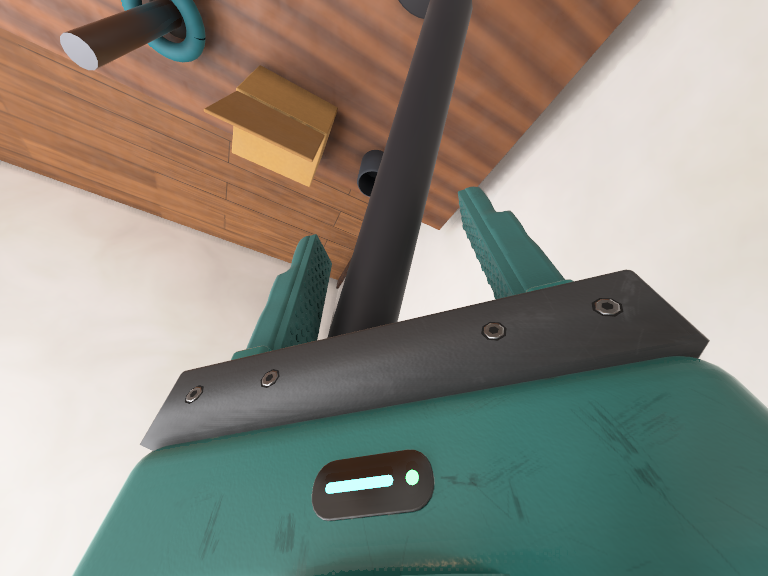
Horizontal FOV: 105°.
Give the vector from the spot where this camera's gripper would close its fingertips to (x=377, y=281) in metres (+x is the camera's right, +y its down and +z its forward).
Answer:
(-0.006, 0.027, -0.028)

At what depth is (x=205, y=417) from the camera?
0.065 meters

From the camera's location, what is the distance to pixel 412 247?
0.135m

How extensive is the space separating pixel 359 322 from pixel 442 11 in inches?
7.23

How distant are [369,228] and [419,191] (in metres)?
0.031

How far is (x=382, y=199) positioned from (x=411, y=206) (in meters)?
0.014

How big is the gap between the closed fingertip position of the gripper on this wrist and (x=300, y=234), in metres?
1.880

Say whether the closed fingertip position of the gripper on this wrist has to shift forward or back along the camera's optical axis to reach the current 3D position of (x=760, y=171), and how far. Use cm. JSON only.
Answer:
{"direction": "forward", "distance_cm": 13.6}

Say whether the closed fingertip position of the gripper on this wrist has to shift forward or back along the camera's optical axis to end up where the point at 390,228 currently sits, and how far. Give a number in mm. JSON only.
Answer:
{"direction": "back", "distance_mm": 21}

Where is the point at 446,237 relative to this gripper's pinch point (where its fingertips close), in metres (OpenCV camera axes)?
(0.179, -0.117, 0.706)

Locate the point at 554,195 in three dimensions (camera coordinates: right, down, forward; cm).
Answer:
(30.2, -16.4, 52.3)

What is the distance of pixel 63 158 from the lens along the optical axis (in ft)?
5.284

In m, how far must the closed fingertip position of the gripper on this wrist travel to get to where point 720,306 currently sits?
0.346

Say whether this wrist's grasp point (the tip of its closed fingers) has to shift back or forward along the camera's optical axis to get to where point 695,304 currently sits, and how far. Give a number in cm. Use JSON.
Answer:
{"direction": "forward", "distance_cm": 14.7}

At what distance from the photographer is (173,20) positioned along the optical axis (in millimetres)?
455

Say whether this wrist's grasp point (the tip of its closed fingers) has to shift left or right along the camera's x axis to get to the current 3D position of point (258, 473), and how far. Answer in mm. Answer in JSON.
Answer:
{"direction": "left", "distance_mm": 25}

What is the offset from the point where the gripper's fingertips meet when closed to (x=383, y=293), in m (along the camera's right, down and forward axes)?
(-0.003, 0.032, -0.029)

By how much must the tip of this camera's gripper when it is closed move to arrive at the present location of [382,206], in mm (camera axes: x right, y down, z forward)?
(-4, -7, -17)

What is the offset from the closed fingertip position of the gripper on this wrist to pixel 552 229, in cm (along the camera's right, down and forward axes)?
(28.3, -7.0, 35.1)

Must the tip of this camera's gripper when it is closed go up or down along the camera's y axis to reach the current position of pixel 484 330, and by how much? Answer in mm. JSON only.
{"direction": "down", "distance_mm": 38}
